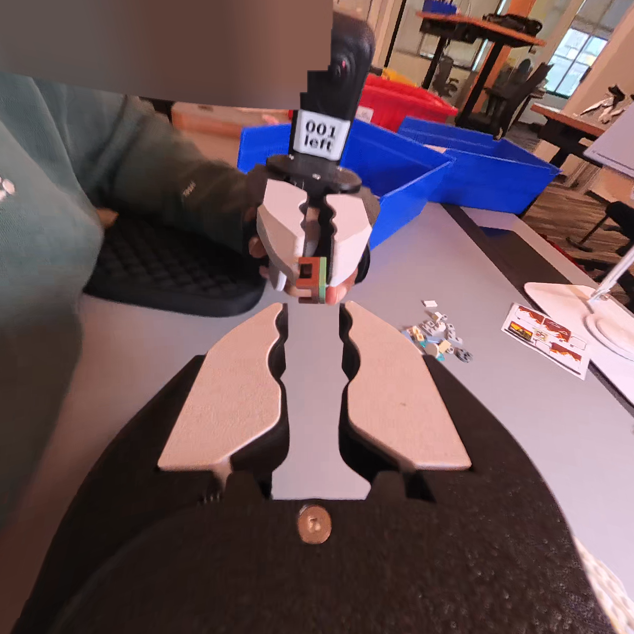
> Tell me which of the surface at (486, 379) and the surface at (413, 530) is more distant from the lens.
The surface at (486, 379).
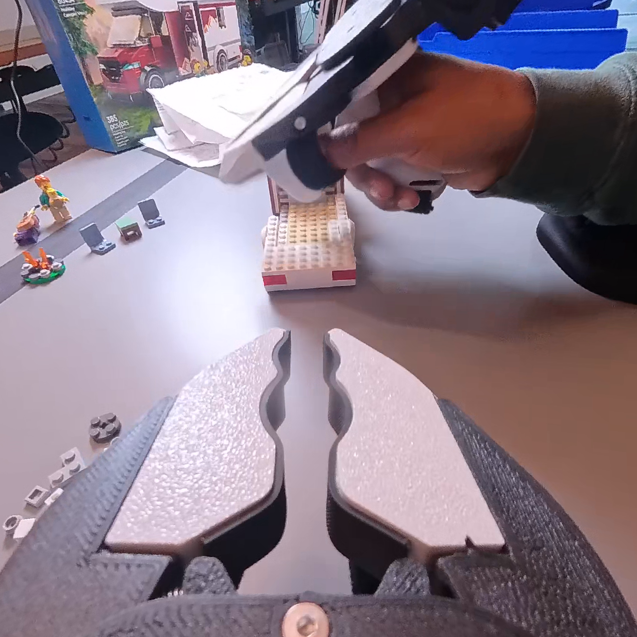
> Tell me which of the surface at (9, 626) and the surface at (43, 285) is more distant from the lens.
The surface at (43, 285).
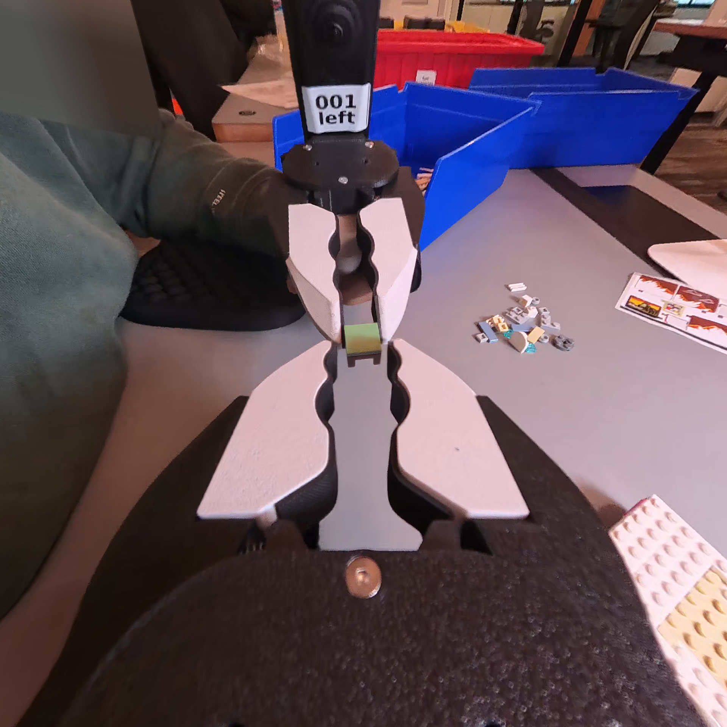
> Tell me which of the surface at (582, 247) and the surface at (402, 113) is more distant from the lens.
The surface at (402, 113).
